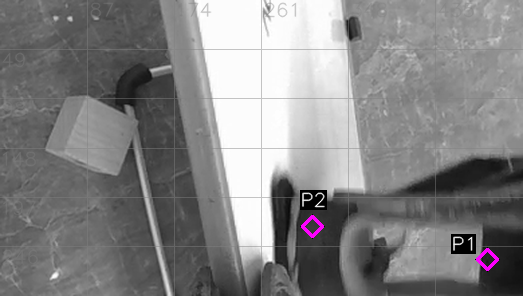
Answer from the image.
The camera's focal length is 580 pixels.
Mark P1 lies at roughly 21 centimeters from the camera.
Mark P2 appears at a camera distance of 16 centimeters.
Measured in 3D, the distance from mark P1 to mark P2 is 9 centimeters.
